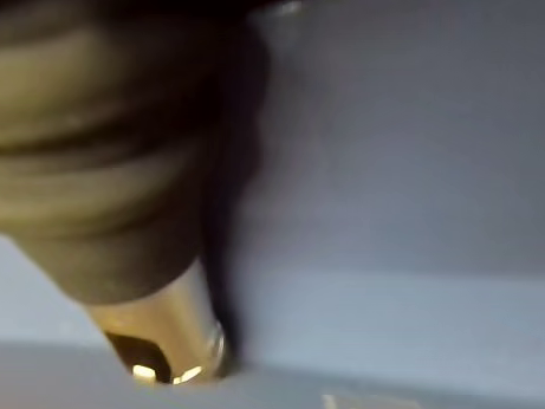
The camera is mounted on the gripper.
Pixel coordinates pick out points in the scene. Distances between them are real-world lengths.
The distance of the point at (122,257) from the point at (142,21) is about 0.06 m.
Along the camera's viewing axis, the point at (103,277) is 0.10 m out.
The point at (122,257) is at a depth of 0.10 m.
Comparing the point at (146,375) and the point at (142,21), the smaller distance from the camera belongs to the point at (142,21).
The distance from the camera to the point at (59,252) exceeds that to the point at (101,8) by 0.03 m.
